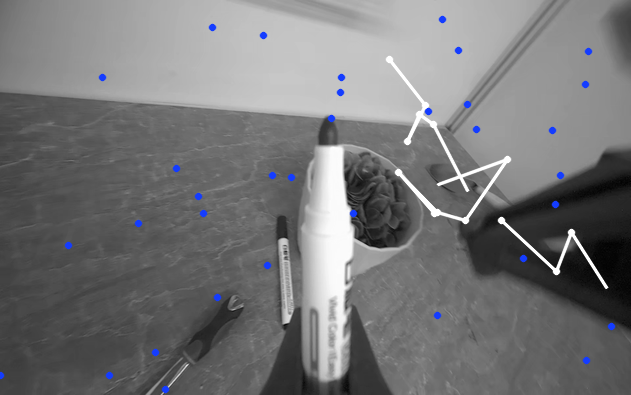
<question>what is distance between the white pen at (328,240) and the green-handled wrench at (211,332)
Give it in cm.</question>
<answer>23 cm</answer>
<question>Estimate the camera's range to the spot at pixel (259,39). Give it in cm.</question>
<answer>40 cm</answer>
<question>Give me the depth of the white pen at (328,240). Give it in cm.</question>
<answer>5 cm</answer>
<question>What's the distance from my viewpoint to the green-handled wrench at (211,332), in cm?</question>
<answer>22 cm</answer>
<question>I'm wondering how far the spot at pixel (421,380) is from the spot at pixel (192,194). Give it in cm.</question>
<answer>37 cm</answer>
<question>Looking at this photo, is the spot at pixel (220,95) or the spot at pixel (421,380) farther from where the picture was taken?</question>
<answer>The spot at pixel (220,95)</answer>
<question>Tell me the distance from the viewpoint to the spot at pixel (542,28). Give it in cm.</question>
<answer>54 cm</answer>
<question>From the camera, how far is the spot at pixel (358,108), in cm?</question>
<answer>57 cm</answer>
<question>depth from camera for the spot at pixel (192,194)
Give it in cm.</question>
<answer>31 cm</answer>
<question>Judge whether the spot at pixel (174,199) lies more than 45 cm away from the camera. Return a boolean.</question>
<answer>False</answer>
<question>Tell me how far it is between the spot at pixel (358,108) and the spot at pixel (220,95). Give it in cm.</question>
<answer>33 cm</answer>
